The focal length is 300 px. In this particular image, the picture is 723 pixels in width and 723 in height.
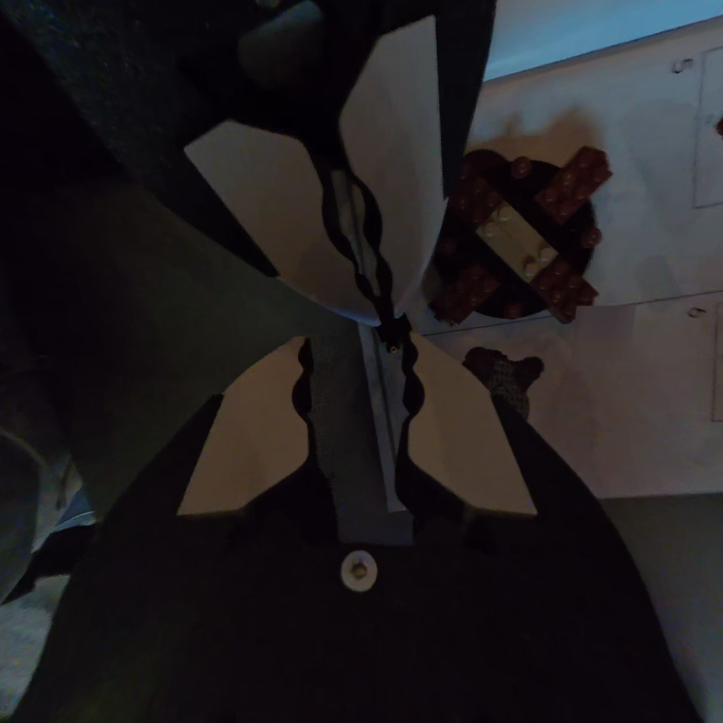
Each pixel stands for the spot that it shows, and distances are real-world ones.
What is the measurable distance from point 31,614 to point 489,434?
6.174 ft

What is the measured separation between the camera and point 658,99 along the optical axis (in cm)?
11.9

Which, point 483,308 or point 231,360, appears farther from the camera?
point 231,360

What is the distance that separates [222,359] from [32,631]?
6.051ft

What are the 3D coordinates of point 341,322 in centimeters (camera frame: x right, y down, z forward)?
(-1.0, -2.0, 15.6)

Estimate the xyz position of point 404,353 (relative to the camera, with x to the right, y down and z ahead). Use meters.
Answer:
(0.017, -0.003, 0.119)

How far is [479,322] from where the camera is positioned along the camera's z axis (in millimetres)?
146

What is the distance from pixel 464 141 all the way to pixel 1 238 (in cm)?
24.8

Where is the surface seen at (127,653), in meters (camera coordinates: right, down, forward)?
(-0.032, 0.039, 0.041)

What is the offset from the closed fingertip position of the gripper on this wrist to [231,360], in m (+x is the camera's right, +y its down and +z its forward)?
(-0.071, 0.010, 0.025)

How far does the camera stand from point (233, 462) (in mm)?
71

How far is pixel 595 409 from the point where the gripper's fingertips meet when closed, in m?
0.12

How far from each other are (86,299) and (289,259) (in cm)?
15.2

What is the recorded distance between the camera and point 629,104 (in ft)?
0.40

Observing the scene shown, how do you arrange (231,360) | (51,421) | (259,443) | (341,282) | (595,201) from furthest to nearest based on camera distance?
(51,421) → (231,360) → (595,201) → (341,282) → (259,443)

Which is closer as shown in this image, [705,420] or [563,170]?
[563,170]

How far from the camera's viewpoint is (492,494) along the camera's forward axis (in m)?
0.07

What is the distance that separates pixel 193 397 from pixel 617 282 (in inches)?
8.77

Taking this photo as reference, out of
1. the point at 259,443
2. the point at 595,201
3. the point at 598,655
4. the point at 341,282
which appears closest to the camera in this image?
the point at 598,655

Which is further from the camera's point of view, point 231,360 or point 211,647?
point 231,360

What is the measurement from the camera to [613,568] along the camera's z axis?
53 millimetres

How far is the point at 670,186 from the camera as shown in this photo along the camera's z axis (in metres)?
0.12

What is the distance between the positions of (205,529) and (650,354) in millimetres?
184

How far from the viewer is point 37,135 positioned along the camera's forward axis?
0.15 metres

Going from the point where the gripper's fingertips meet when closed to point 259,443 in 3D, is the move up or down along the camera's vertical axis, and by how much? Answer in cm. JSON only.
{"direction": "down", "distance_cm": 3.1}

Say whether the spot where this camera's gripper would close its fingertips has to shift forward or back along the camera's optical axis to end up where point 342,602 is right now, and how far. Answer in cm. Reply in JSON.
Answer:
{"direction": "back", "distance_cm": 9.7}

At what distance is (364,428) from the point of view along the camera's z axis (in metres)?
0.17
